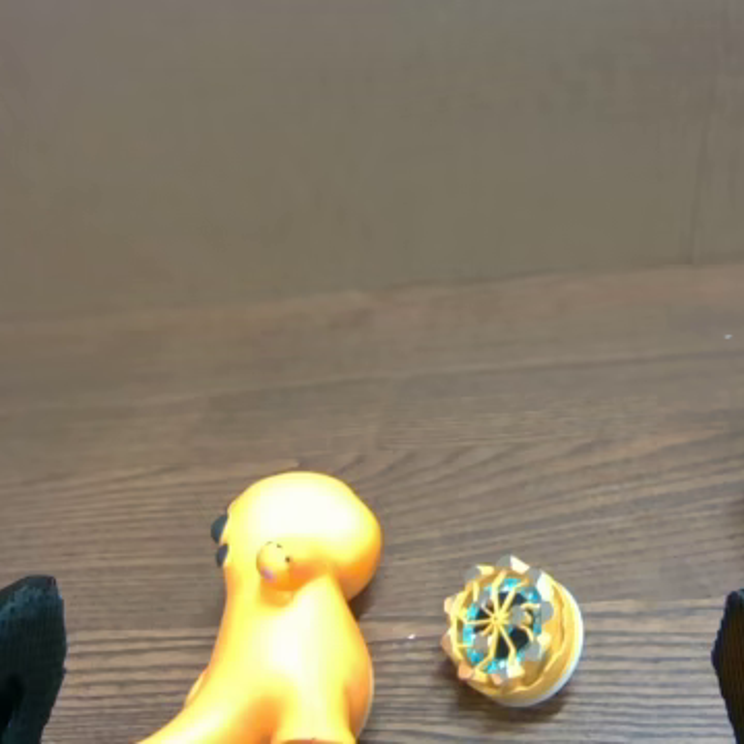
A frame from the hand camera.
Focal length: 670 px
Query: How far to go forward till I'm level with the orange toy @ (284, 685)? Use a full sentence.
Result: Only counting the approach direction, the orange toy @ (284, 685) is forward of the fingertip plane by 72 millimetres.
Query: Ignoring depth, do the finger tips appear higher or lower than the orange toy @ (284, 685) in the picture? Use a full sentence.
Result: The finger tips are higher in the picture.
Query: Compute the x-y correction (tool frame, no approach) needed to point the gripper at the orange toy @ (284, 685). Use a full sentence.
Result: To line the gripper up with the orange toy @ (284, 685), it should move 33 millimetres to the left and 104 millimetres down.
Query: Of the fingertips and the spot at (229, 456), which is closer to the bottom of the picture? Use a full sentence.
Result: The fingertips are nearer the bottom of the picture than the spot at (229, 456).
